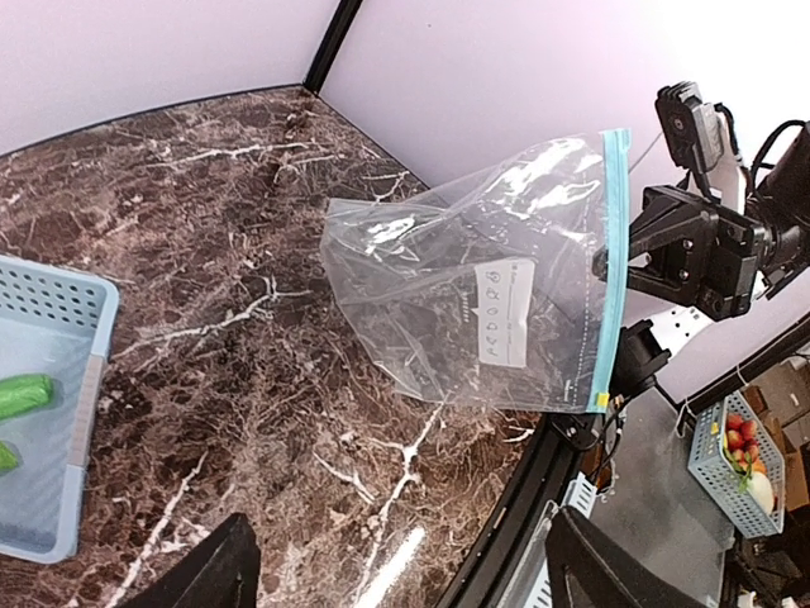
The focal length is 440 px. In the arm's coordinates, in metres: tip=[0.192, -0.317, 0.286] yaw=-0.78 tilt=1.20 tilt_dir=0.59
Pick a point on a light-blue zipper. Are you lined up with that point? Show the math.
Light-blue zipper: pixel (614, 139)
Spot straight below the gripper: (241, 586)
Gap right in the image ≈ 0.096 m
Gap up in the image ≈ 0.177 m
Image right, in the arm's axes = (cos(yaw), sin(yaw)) = (cos(-0.78), sin(-0.78)) = (0.711, -0.703)
Image up, in the arm's axes = (-sin(yaw), cos(yaw)) = (0.703, 0.711)
Move = gap right * image right + gap up * image up = 0.096 * (0.711, -0.703) + 0.177 * (0.703, 0.711) = (0.193, 0.058) m
Goal = tip + move = (0.192, -0.317) + (0.193, 0.058) = (0.385, -0.259) m
Distance to move = sqrt(0.193^2 + 0.058^2) = 0.202 m
Lined up (within 0.02 m)? 0.202 >= 0.02, so no
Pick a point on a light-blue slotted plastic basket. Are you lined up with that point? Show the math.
Light-blue slotted plastic basket: pixel (57, 313)
Spot straight below the gripper: (241, 586)
Gap right in the image ≈ -0.208 m
Gap up in the image ≈ 0.172 m
Image right, in the arm's axes = (cos(yaw), sin(yaw)) = (cos(-0.78), sin(-0.78)) = (0.711, -0.703)
Image up, in the arm's axes = (-sin(yaw), cos(yaw)) = (0.703, 0.711)
Move = gap right * image right + gap up * image up = -0.208 * (0.711, -0.703) + 0.172 * (0.703, 0.711) = (-0.027, 0.269) m
Goal = tip + move = (0.192, -0.317) + (-0.027, 0.269) = (0.165, -0.048) m
Distance to move = sqrt((-0.027)^2 + 0.269^2) = 0.270 m
Lined up (within 0.02 m)? 0.270 >= 0.02, so no
